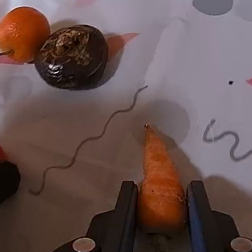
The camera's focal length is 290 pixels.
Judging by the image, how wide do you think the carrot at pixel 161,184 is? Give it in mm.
Around 15 mm
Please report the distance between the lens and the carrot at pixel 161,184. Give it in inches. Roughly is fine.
Around 4 in
